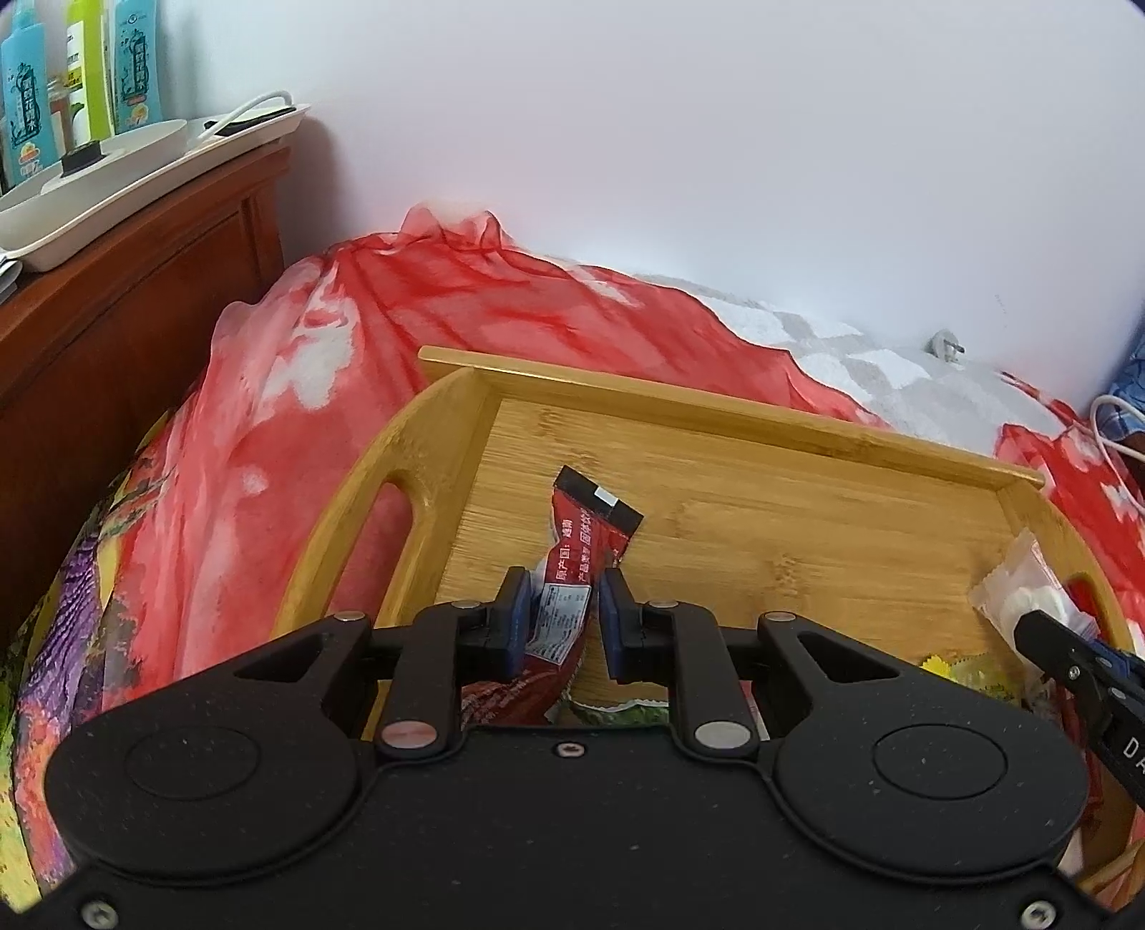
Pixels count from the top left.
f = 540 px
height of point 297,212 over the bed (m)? 0.000 m
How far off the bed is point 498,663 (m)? 0.082 m
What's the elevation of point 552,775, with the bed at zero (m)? 0.115 m
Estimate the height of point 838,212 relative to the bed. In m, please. 0.079 m
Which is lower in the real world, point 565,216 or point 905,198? point 565,216
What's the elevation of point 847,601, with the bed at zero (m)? 0.015 m
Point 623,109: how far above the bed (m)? 0.121 m
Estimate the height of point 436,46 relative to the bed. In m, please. 0.163 m
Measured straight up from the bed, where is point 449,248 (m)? 0.000 m
